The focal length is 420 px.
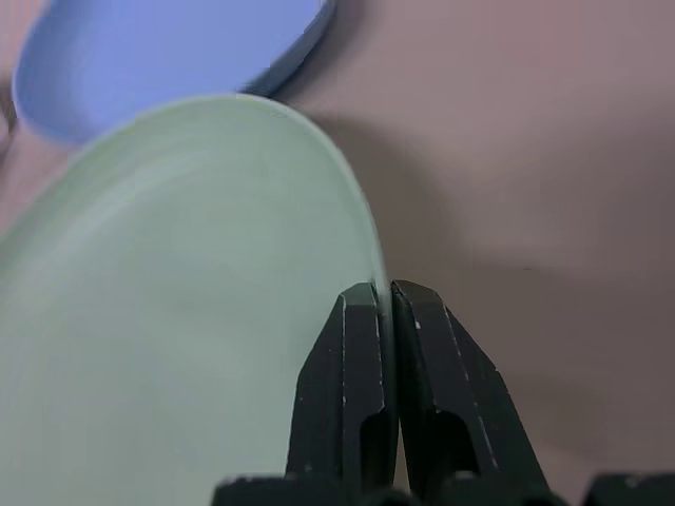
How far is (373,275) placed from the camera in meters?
0.094

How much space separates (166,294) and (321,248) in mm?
64

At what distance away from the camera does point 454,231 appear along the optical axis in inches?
5.08

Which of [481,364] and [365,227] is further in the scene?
[365,227]

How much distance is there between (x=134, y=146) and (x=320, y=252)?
0.098 m

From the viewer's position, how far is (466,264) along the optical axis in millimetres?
124

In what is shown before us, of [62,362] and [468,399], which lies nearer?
[468,399]

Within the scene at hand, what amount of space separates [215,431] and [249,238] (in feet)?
0.193

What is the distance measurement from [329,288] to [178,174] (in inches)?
3.42

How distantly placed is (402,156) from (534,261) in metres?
0.056

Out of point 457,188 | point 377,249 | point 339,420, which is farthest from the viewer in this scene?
point 457,188

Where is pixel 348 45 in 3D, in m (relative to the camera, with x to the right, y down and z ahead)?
(0.008, -0.089, 0.176)

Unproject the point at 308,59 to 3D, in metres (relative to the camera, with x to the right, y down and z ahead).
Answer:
(-0.010, -0.085, 0.179)

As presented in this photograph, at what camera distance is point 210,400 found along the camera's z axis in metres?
0.121

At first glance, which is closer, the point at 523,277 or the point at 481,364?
the point at 481,364

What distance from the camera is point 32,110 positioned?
0.205m

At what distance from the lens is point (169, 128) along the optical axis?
15.7 centimetres

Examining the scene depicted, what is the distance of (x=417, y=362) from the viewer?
0.071m

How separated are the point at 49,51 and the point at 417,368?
0.888 ft

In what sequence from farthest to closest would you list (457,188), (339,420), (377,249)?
(457,188), (377,249), (339,420)

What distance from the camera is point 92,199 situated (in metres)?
0.177

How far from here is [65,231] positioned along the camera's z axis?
180 mm

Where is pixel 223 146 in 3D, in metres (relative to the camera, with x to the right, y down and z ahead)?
(-0.039, -0.039, 0.150)
